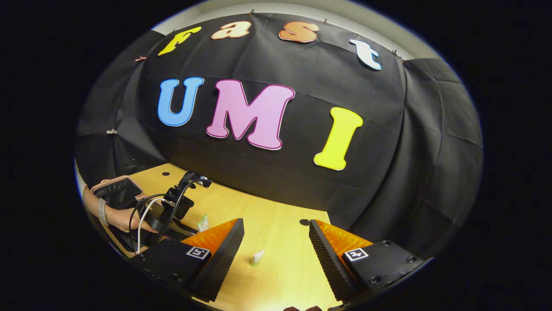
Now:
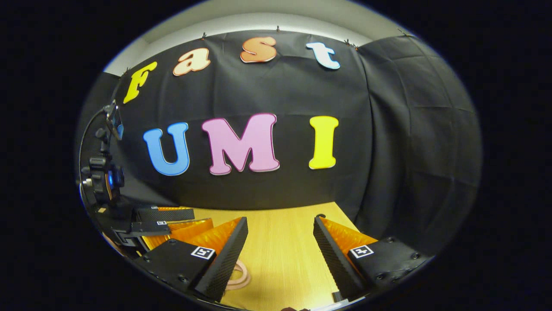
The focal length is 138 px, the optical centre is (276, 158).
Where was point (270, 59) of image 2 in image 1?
[308, 42]
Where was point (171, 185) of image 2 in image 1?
[166, 137]
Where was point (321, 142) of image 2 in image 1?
[336, 137]
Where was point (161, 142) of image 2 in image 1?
[174, 92]
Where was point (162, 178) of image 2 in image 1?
[161, 127]
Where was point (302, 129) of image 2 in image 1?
[320, 115]
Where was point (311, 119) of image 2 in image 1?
[333, 108]
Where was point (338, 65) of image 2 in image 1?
[379, 67]
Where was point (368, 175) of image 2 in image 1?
[374, 195]
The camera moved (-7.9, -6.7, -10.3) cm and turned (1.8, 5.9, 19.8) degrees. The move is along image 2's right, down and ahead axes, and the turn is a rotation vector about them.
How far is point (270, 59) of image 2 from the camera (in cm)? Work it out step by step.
Match in image 1: (308, 42)
Lens distortion: too large to triangulate
Depth by eye: about 55.8 cm
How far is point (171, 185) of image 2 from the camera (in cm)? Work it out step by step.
Match in image 1: (166, 137)
Lens distortion: too large to triangulate
Depth by eye: about 67.3 cm
